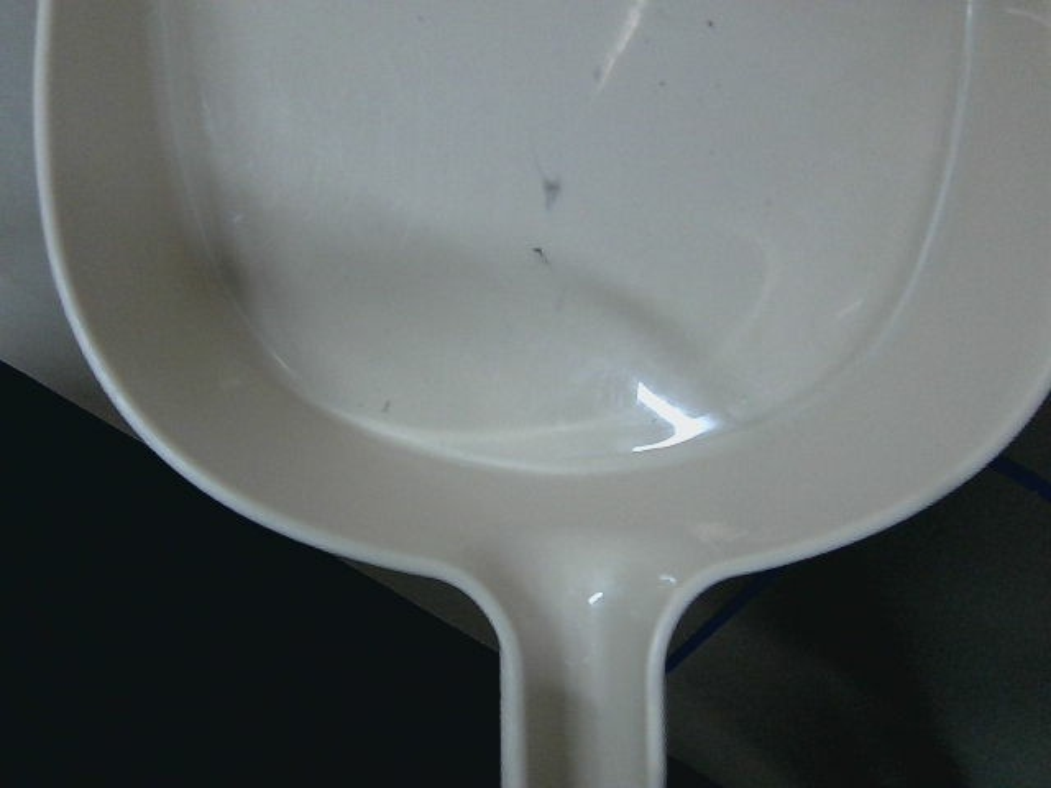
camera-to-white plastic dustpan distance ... 18.1 cm
